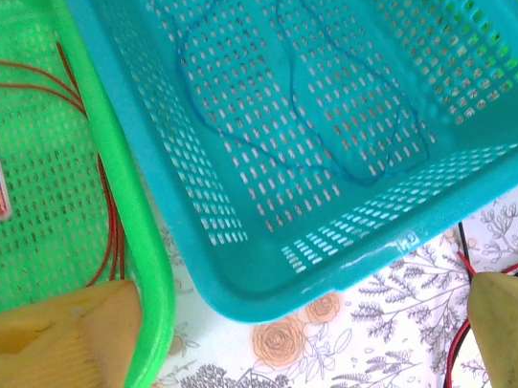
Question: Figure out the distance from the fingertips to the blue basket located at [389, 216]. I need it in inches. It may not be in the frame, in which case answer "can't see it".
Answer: Approx. 5.7 inches.

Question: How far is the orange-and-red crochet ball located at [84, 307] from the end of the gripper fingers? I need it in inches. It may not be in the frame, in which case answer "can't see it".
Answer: can't see it

